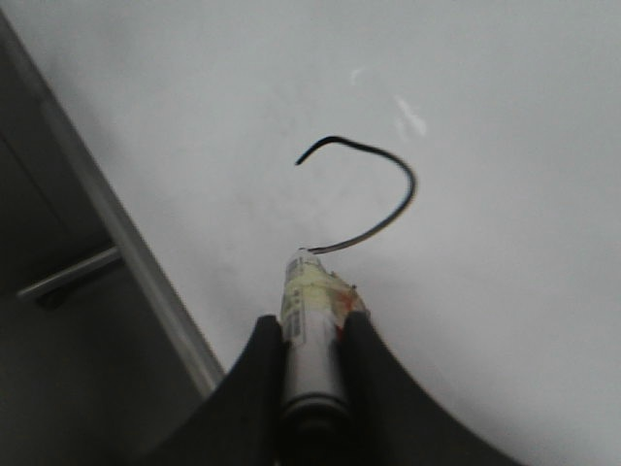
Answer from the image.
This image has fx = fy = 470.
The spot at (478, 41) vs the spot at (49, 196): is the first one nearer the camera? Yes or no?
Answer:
Yes
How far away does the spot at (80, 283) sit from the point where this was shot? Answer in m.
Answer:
Its depth is about 1.256 m.
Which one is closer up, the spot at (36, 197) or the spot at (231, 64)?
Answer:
It's the spot at (231, 64).
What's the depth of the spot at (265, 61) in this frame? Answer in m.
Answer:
That's 0.235 m.
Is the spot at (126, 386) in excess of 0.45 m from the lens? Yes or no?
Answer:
Yes
